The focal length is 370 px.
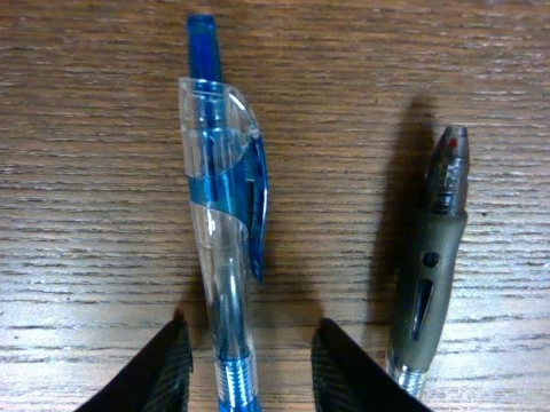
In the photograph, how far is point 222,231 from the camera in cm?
7.6

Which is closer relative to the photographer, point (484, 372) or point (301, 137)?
point (301, 137)

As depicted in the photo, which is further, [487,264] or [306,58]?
[487,264]

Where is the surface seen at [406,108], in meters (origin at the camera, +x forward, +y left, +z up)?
(0.078, -0.027, 0.020)

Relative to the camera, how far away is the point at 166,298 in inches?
3.59

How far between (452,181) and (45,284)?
95 millimetres

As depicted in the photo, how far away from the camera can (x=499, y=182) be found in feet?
0.279

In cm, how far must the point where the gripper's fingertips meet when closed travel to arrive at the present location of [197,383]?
2.4

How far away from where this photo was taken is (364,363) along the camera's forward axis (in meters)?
0.069

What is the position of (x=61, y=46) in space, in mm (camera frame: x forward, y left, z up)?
(69, 41, 31)

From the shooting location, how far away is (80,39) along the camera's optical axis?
69 mm

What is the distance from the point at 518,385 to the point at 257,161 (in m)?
0.101

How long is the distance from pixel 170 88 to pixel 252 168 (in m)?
0.023

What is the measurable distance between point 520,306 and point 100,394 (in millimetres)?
100

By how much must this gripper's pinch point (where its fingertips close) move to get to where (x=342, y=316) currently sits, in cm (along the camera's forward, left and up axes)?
(0.1, -2.2, 0.5)

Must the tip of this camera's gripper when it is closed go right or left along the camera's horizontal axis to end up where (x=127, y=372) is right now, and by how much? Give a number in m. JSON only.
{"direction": "left", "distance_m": 0.021}

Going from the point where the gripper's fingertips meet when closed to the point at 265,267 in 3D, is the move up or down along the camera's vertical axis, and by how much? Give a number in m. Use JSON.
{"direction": "up", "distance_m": 0.019}

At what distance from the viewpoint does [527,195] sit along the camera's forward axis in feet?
0.285

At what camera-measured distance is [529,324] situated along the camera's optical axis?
0.101 metres

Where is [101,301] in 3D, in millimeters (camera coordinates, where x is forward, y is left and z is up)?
(91, 43, -24)

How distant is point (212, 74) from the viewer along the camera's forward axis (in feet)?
0.222

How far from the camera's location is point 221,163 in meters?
0.071

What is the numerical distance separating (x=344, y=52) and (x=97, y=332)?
8.9 cm

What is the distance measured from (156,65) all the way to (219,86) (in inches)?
0.57
